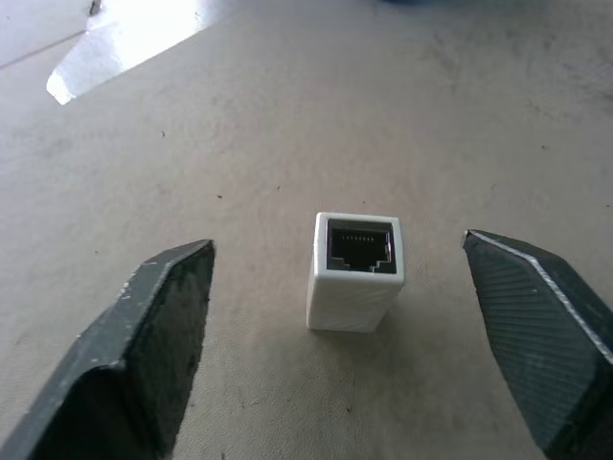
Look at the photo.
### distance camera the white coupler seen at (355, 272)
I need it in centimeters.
8.3 centimeters

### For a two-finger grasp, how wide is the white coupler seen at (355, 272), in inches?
0.8 inches

